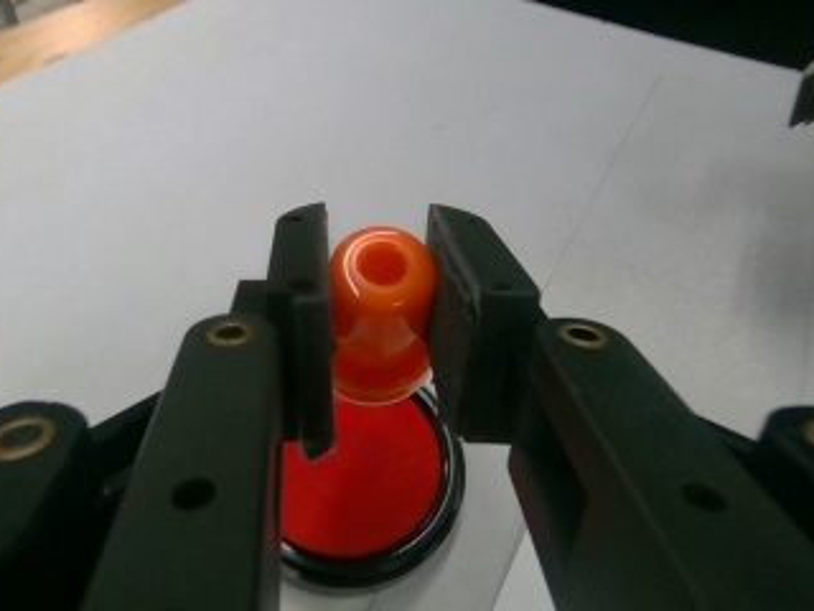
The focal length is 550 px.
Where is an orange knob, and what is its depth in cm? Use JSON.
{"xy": [380, 260], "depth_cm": 9.8}
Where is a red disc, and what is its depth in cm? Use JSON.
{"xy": [359, 495], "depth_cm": 14.7}
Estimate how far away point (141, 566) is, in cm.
4.3
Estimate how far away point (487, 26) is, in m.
0.37
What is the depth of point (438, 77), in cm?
32.3
